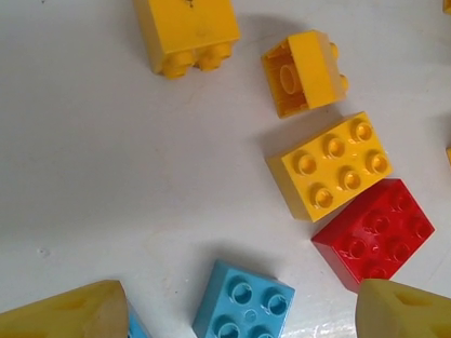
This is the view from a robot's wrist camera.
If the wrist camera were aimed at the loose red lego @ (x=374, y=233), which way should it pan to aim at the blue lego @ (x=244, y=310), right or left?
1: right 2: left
2
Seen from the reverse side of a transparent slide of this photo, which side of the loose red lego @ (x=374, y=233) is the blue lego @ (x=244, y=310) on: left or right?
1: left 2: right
2
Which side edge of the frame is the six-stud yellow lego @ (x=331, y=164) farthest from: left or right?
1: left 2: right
1
